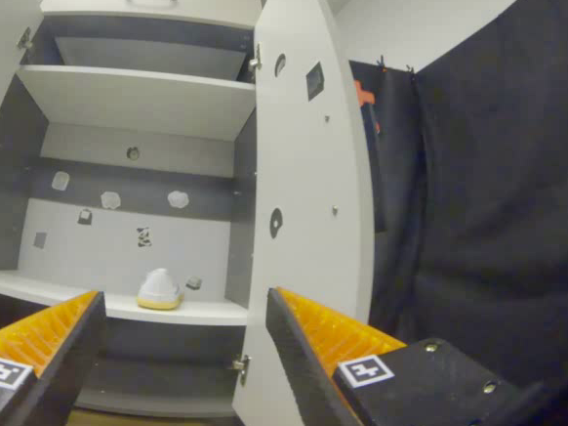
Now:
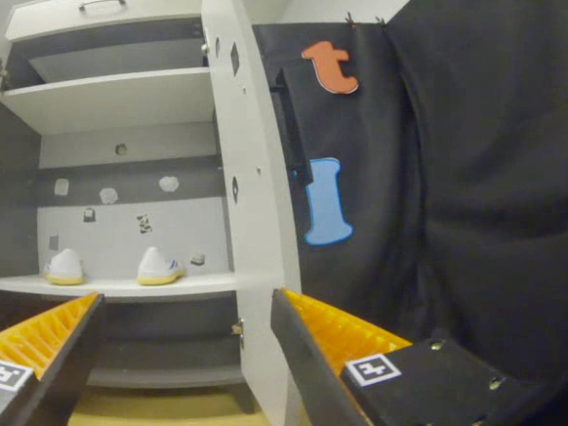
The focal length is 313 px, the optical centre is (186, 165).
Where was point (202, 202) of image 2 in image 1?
[209, 225]
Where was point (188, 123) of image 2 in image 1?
[211, 139]
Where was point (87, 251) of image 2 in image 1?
[75, 255]
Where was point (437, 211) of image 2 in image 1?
[430, 265]
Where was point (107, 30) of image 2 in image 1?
[150, 23]
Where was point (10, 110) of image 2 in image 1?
[24, 87]
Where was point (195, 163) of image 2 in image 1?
[209, 183]
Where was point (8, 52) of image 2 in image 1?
[38, 24]
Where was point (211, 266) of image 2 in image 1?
[208, 292]
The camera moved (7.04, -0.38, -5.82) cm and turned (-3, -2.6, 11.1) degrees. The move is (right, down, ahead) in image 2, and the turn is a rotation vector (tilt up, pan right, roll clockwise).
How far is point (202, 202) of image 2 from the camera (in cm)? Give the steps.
In image 1: (209, 225)
Lens distortion: too large to triangulate
Depth ≈ 80.0 cm
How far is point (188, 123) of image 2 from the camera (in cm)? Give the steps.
In image 1: (211, 139)
Lens distortion: too large to triangulate
Depth ≈ 87.7 cm
